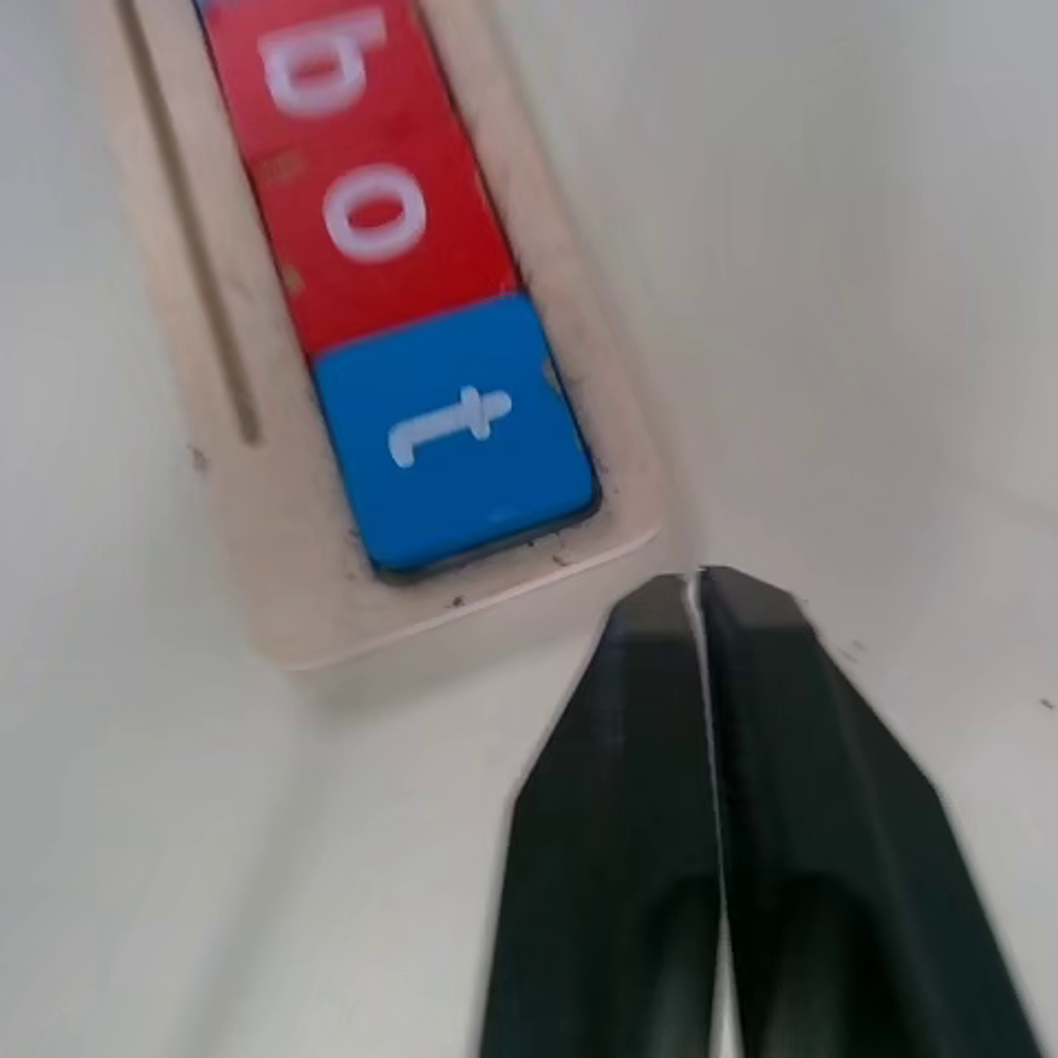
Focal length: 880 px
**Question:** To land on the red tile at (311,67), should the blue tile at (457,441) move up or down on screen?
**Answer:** Up

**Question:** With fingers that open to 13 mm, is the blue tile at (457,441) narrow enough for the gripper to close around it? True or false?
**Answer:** False

